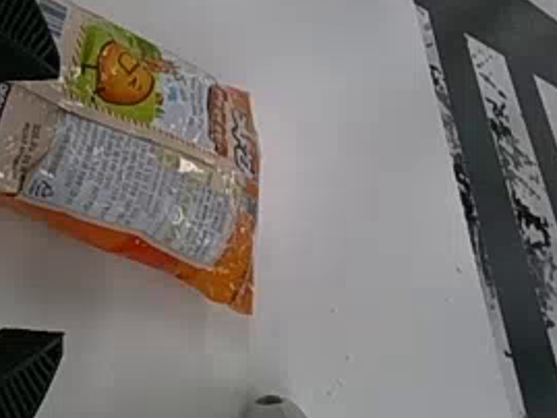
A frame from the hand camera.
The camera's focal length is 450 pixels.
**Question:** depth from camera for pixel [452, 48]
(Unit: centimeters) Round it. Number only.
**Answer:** 251

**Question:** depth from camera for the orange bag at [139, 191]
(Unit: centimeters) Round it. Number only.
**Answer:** 23

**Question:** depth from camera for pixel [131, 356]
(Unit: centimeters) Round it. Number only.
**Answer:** 25

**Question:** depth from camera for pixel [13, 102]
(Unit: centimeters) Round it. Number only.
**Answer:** 19

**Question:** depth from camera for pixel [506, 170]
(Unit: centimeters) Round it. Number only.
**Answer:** 238

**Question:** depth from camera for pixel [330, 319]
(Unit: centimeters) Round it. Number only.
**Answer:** 36

